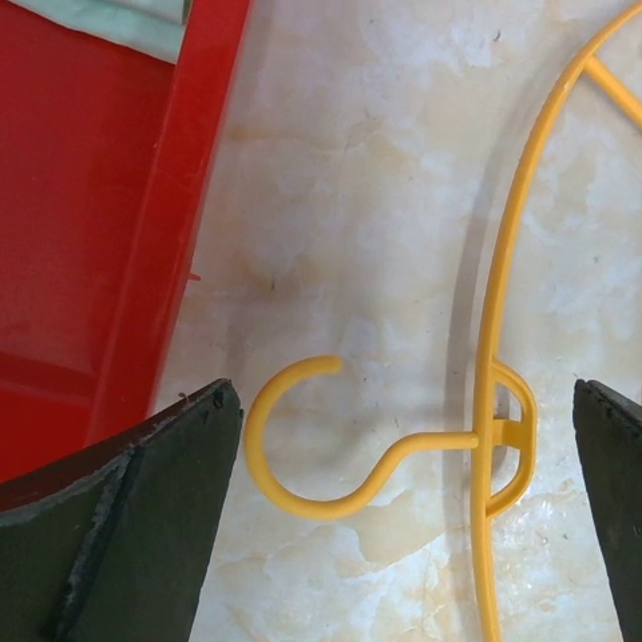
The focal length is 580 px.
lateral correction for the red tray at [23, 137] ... left
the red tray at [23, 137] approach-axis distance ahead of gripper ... 4 in
